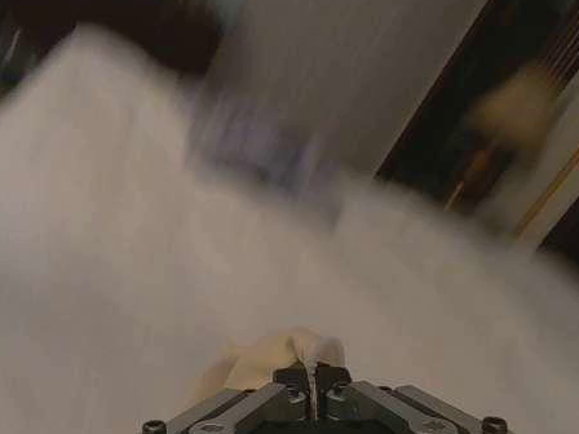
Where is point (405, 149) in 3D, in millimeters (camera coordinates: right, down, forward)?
(863, -503, 3884)

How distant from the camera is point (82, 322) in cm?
44.6

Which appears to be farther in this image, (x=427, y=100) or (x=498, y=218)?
(x=427, y=100)

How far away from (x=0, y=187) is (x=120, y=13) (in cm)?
250.5

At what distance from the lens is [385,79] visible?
3.76 meters

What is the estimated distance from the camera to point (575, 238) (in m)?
2.26

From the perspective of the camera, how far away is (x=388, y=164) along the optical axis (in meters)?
3.96

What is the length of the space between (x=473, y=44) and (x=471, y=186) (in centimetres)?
142.8

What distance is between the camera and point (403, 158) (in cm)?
389.5

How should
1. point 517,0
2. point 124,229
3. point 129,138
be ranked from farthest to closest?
point 517,0, point 129,138, point 124,229

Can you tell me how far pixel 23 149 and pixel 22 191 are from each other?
115 millimetres

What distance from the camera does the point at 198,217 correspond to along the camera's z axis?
2.498 ft

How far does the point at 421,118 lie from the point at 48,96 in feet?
10.78

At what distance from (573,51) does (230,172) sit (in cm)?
246.5

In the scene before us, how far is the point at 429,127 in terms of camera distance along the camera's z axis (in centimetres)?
380.1

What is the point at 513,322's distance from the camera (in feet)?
3.60

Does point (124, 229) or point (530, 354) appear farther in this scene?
point (530, 354)

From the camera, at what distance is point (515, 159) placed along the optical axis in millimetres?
2819

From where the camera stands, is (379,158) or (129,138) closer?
(129,138)

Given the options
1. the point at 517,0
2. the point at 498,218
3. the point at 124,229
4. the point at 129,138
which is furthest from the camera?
the point at 517,0

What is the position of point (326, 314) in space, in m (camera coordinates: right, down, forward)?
(0.052, 0.139, 0.715)

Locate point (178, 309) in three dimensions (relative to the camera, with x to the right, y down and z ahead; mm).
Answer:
(-121, 101, 546)

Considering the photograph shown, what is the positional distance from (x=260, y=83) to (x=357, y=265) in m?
2.84
